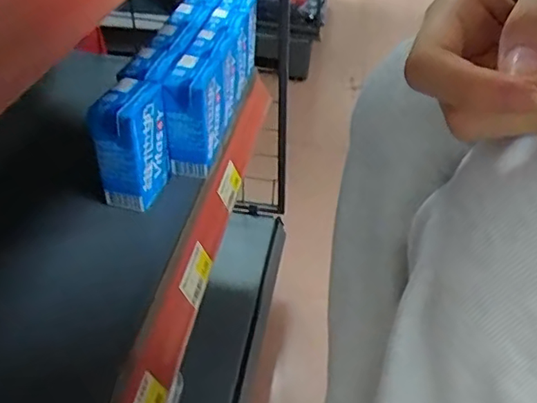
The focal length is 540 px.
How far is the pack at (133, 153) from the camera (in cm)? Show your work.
Opposite edges: (124, 78), (143, 212)
True size: about 12.9 cm
Apparent size = sqrt((143 - 124)^2 + (212 - 78)^2) = 135 px
Depth = focal length * true size / apparent size = 540 * 12.9 / 135 = 51.6 cm
